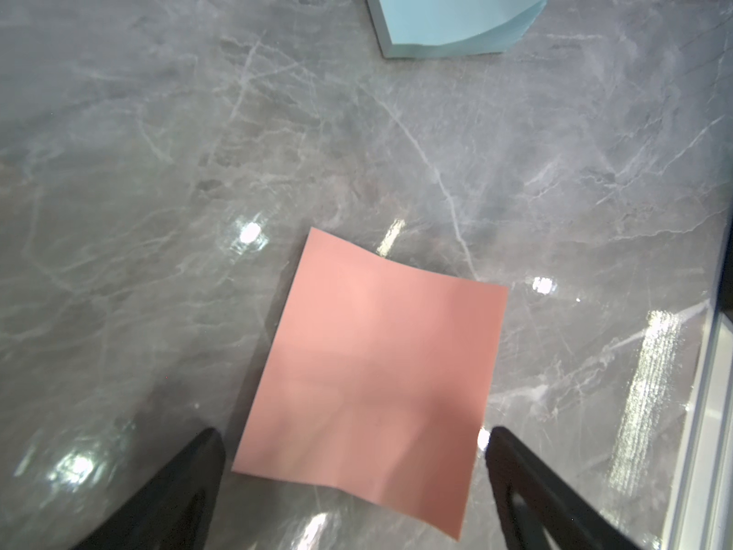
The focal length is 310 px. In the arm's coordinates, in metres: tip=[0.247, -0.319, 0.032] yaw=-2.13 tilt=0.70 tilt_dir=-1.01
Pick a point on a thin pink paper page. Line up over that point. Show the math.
Thin pink paper page: at (364, 420)
Where the gripper would land: (342, 428)
Error right in the image ≈ 0.008 m
Error up in the image ≈ 0.002 m
Image right, in the arm's axes = (cos(yaw), sin(yaw)) = (cos(-2.13), sin(-2.13)) = (-0.531, -0.848)
Image up, in the arm's axes = (-sin(yaw), cos(yaw)) = (0.848, -0.531)
Move = error right × image right + error up × image up = 0.008 × (-0.531, -0.848) + 0.002 × (0.848, -0.531) = (-0.003, -0.008) m
Goal = tip + move = (0.247, -0.319) + (-0.003, -0.008) = (0.244, -0.327) m
Distance to move = √((-0.003)² + (-0.008)²) = 0.009 m
Lined up already (within 0.02 m)? 0.009 < 0.02, so yes
